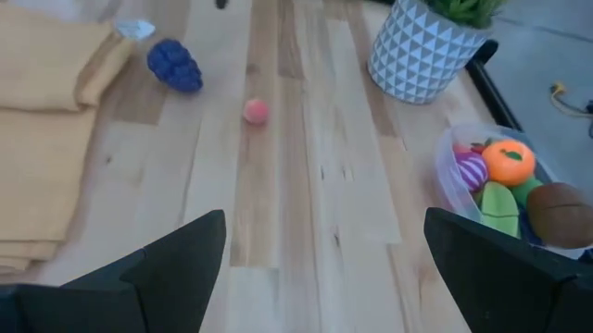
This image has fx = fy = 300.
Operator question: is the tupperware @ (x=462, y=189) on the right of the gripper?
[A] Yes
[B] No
A
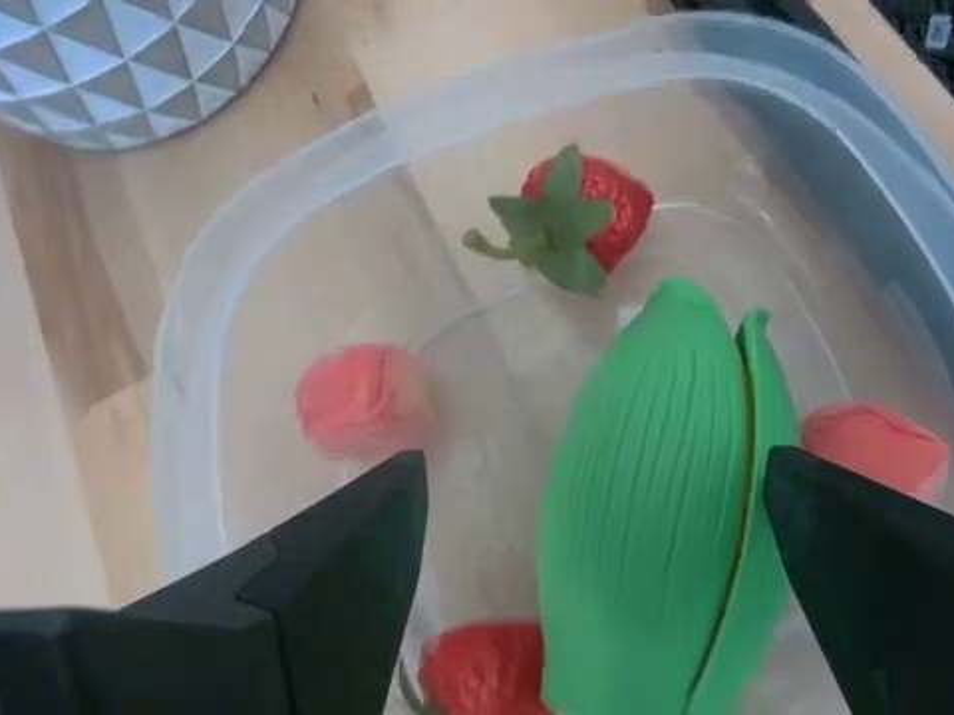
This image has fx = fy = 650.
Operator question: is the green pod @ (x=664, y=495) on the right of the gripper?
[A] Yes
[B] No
A
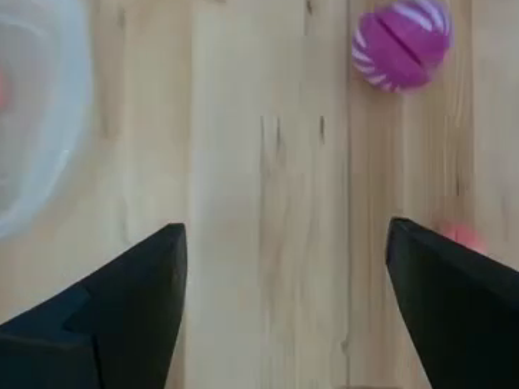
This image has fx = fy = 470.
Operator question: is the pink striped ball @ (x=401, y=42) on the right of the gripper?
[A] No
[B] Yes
B
